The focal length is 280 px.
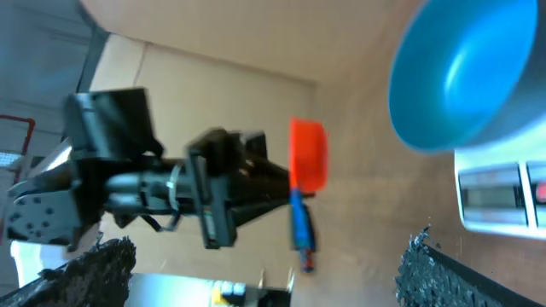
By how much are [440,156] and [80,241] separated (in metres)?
0.43

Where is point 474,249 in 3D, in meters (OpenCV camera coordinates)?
(0.226, 0.108, 0.304)

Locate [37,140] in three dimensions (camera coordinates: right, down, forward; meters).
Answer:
(-1.949, -0.100, 2.291)

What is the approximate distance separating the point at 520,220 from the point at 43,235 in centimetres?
42.2

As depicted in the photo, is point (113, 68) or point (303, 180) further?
point (113, 68)

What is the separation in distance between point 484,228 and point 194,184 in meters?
0.29

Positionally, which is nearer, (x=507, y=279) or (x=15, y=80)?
(x=507, y=279)

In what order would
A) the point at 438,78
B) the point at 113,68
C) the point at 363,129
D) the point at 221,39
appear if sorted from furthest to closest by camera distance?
the point at 113,68 > the point at 221,39 > the point at 363,129 > the point at 438,78

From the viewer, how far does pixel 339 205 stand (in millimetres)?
666

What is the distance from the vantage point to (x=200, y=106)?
3.127 feet

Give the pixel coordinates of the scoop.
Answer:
(309, 153)

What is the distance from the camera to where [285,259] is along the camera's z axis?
100.3 cm

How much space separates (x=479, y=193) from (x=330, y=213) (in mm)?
444

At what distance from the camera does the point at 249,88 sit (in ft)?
3.22

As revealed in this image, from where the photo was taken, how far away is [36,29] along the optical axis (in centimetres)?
222.1

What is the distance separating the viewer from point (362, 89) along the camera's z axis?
2.098 feet

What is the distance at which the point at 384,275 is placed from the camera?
0.46 metres

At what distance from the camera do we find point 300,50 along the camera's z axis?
0.78 m
